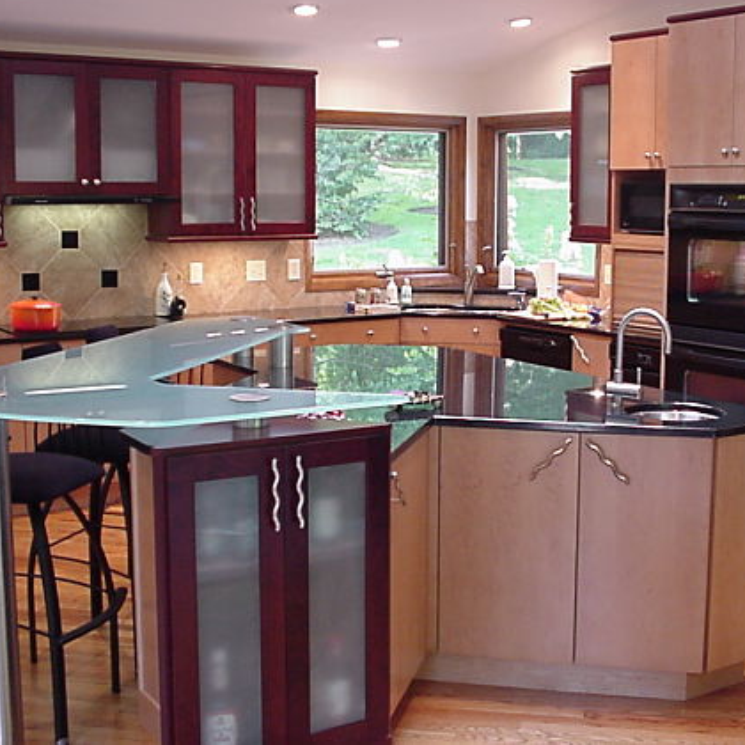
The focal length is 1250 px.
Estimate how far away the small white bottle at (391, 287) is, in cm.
737.9
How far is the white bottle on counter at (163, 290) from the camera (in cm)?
669.5
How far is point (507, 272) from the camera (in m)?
7.598
